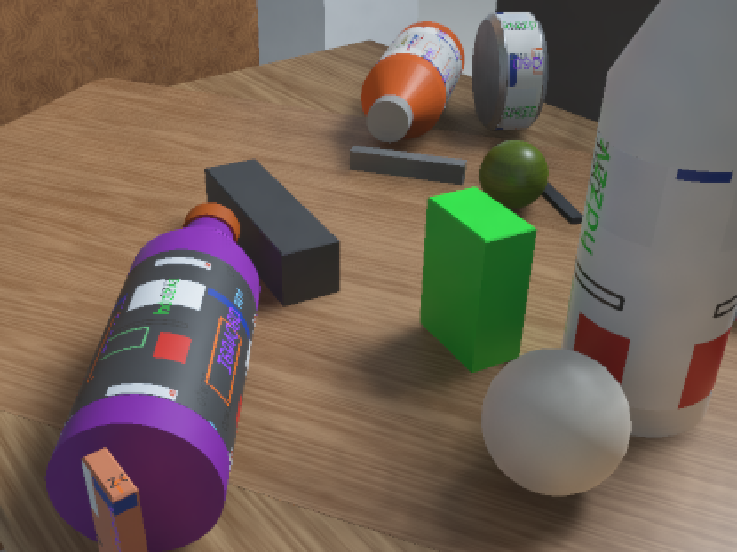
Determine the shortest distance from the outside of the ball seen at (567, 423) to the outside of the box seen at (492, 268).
about 41 millimeters

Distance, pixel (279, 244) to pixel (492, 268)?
about 120 millimeters

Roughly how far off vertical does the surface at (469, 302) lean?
about 0 deg

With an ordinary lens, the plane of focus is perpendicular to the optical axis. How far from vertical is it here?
about 32 deg

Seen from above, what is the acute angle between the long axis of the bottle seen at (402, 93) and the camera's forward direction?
about 13 deg

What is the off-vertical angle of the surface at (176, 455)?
about 0 deg

